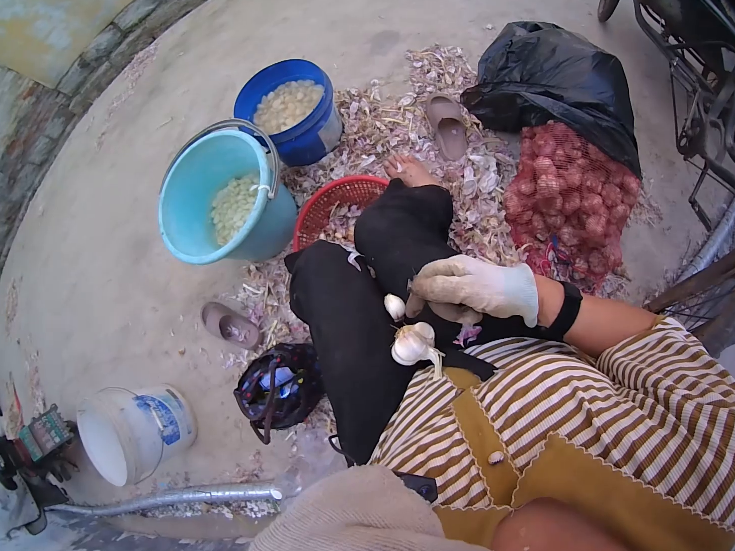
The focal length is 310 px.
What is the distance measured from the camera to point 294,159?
81.3 cm

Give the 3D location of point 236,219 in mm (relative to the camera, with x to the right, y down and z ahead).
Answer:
(-376, -163, 829)

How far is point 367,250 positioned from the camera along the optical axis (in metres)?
0.454

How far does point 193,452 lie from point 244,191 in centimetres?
96.4

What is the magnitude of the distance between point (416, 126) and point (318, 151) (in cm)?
29.2

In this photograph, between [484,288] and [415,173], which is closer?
[484,288]

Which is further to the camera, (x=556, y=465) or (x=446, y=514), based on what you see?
(x=446, y=514)

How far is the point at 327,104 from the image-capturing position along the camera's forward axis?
2.142 ft

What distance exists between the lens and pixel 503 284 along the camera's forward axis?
283 millimetres

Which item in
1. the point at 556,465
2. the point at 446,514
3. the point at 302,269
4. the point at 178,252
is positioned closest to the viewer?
the point at 556,465

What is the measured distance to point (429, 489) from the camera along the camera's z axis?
17.1cm

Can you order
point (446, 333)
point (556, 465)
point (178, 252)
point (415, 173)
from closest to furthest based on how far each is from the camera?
point (556, 465), point (446, 333), point (178, 252), point (415, 173)

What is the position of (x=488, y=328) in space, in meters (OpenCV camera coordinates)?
(0.150, 0.063, 0.357)

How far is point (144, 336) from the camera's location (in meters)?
0.957

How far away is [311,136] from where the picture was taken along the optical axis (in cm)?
71.1

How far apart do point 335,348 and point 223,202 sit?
652mm

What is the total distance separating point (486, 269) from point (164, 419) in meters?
0.996

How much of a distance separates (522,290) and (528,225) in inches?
23.11

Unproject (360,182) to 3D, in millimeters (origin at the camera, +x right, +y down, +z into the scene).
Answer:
(-17, -241, 783)

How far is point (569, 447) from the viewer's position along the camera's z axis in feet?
0.487

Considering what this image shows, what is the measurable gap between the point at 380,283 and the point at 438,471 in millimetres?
284

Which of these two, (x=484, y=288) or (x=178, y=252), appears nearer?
(x=484, y=288)

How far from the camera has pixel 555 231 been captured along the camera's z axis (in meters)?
0.709
